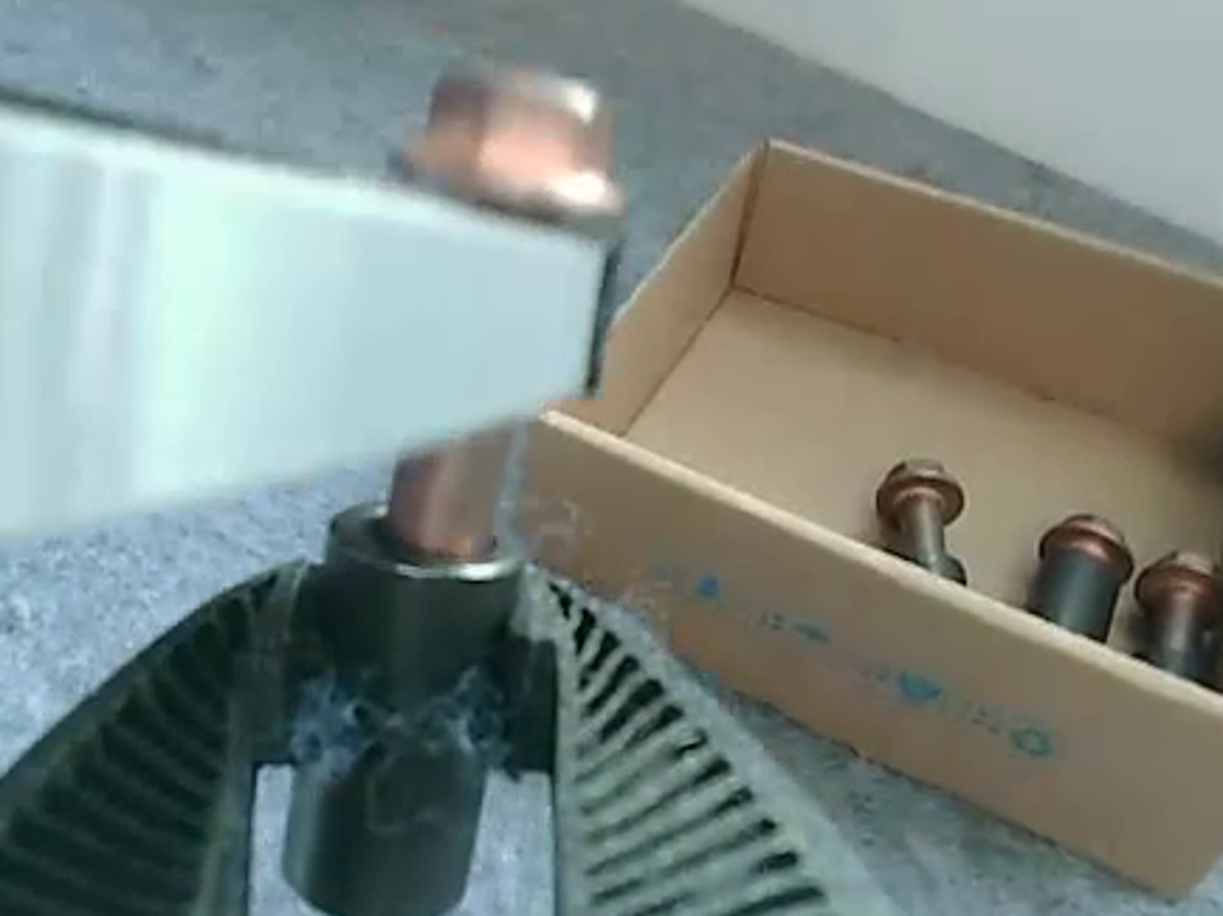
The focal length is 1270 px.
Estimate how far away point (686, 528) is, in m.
0.26
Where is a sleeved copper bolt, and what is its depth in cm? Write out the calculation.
Position in the image: (920, 497)
Edge pixels: (880, 521), (953, 521)
Size in the image = 953 - 880 = 73 px
Physical size ≈ 1.7 cm
Distance from the camera = focal length × physical size / size in the image = 1270 × 1.7 / 73 = 29.6 cm
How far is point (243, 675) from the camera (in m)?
0.11
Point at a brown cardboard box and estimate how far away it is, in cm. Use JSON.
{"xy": [852, 319], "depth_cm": 37.6}
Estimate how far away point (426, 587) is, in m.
0.11
